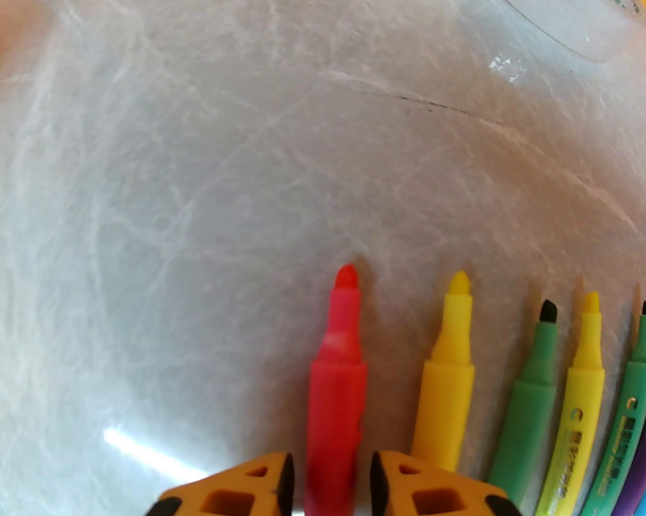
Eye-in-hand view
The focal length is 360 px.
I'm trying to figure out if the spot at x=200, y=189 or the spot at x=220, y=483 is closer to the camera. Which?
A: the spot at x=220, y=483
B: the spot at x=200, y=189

A

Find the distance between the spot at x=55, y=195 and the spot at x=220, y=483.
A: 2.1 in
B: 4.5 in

B

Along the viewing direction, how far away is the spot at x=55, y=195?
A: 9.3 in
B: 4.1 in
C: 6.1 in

B

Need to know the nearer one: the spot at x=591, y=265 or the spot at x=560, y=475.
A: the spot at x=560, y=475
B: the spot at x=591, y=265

A

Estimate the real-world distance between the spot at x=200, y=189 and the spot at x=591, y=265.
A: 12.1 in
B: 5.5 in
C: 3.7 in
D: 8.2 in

B

